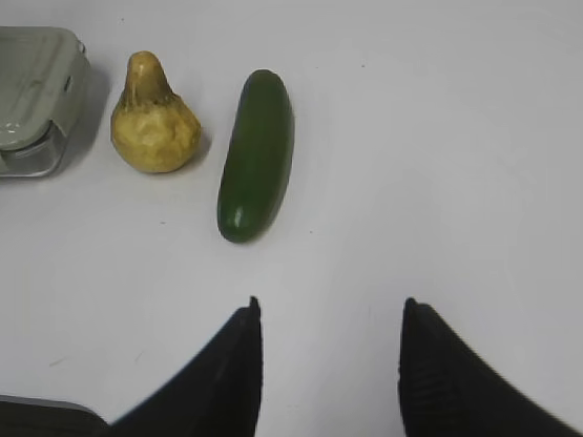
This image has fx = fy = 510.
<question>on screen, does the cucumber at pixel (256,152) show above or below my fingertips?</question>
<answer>above</answer>
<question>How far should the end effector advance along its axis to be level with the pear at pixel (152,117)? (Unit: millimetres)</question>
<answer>296 millimetres</answer>
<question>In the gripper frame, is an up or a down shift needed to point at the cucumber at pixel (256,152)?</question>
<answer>down</answer>
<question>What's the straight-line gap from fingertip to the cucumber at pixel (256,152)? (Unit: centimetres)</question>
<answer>29.6 centimetres</answer>
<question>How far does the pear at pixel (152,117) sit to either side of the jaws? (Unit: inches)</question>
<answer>left 5.1 inches</answer>
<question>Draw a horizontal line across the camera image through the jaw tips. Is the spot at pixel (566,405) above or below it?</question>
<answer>below</answer>
